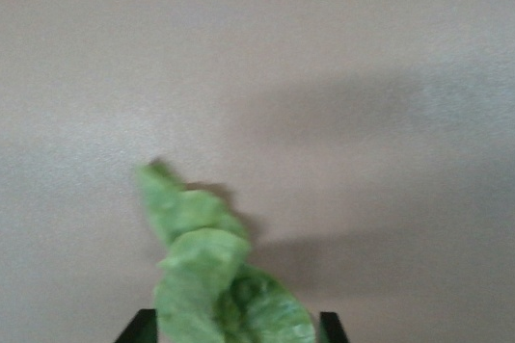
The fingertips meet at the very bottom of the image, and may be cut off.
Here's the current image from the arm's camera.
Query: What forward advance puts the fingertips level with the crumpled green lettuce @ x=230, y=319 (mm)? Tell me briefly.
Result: Looks like 21 mm.
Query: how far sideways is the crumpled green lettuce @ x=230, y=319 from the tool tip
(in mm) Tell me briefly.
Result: It's 5 mm left.
